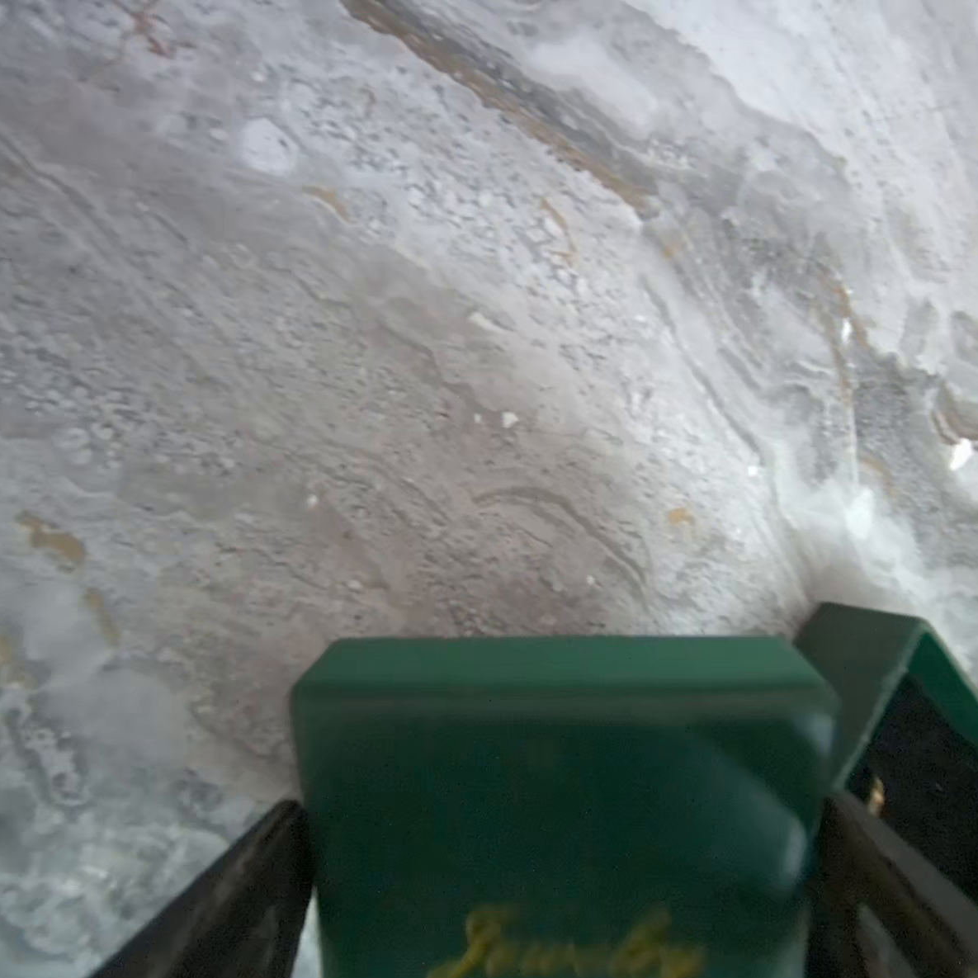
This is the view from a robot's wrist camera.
The gripper needs to line up with the green box at pixel x=934, y=761; what side-to-side move does that take (mm)?

right 114mm

Checking: how far is the green box at pixel x=934, y=761 from my camera right now (mm)?

~171mm

